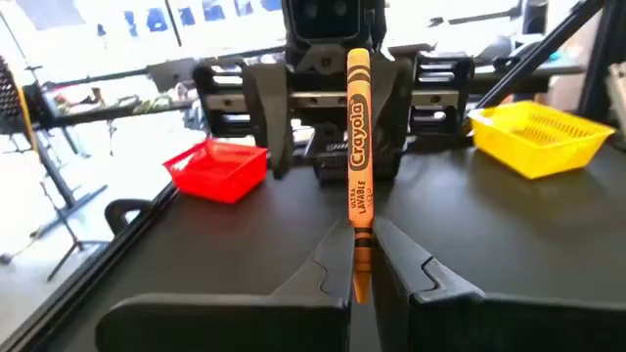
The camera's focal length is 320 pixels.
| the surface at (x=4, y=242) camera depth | 2220 mm. |
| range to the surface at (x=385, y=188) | 469 mm. |
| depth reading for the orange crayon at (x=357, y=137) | 101 mm. |
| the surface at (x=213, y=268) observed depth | 369 mm. |
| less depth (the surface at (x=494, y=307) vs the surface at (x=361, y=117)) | The surface at (x=494, y=307). |
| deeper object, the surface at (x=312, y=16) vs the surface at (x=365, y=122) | The surface at (x=312, y=16). |
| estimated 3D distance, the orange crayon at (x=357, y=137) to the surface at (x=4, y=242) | 3101 mm. |
